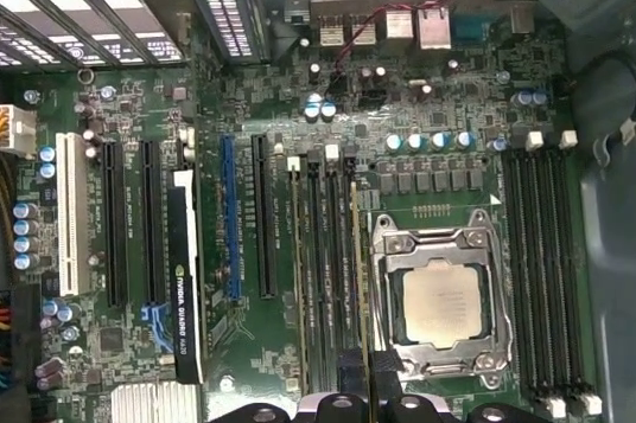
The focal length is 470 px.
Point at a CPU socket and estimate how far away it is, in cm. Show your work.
Position in the image: (438, 297)
Opposite edges: (435, 229), (444, 376)
Size in pixels = sqrt((444 - 435)^2 + (376 - 229)^2) = 147 px
Physical size: about 8.2 cm
Distance = focal length * physical size / size in pixels = 470 * 8.2 / 147 = 26.2 cm
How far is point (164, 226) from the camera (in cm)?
25.9
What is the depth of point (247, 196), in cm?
26.4
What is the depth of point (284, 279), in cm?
26.3
